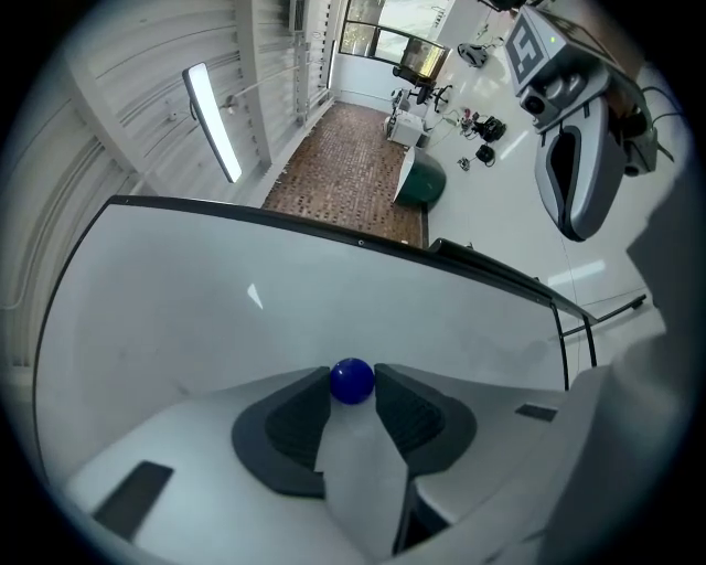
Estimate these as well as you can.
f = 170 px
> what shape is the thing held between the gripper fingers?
It's round, like a small ball.
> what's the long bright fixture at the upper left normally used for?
Lighting the room
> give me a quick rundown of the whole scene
A gripper is holding a small blue ball in front of a large whitish panel with a dark edge. Another grey robot gripper is at the upper right. Behind them is an indoor space with a brick surface, a pale floor with equipment on it, a window and a white beamed ceiling or wall with a light.
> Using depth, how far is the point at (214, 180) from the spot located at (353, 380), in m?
~2.85 metres
